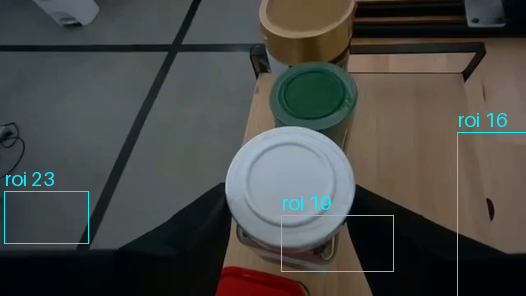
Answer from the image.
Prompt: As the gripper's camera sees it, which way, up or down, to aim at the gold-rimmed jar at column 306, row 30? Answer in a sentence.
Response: In the camera picture, the jaws need to travel toward the gold-rimmed jar at column 306, row 30 by going up.

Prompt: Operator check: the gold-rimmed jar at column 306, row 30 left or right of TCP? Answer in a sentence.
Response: Relative to my fingers, the gold-rimmed jar at column 306, row 30 is on my right.

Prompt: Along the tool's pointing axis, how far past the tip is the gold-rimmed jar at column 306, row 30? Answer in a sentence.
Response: Along the gripper's pointing direction, the gold-rimmed jar at column 306, row 30 lies ahead of the fingertips by 0.077 m.

